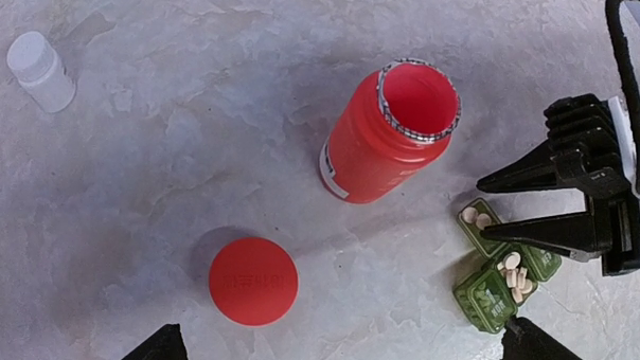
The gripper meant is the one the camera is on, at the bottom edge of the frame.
The gripper should point straight at the small white bottle at (38, 70). How far must it move in each in-plane direction? Tell me briefly.
Answer: Just 184 mm to the left and 62 mm up.
Quick one: lateral offset from the jaws to the red plastic bottle at (394, 128)? Tell me briefly.
Answer: From here, 22 mm to the right.
Quick check: fingertips to the small white bottle at (38, 70), along the approach axis, how far? Tell me briefly.
Answer: Approx. 117 mm.
How far should I advance the hand so its fingertips are level with the red plastic bottle at (394, 128)? Tell me briefly.
Answer: Still 83 mm.
Would you say the end effector should go up or down, in its camera view, to point directly at the red plastic bottle at (394, 128)? Tell me briefly.
Answer: Direction: up.
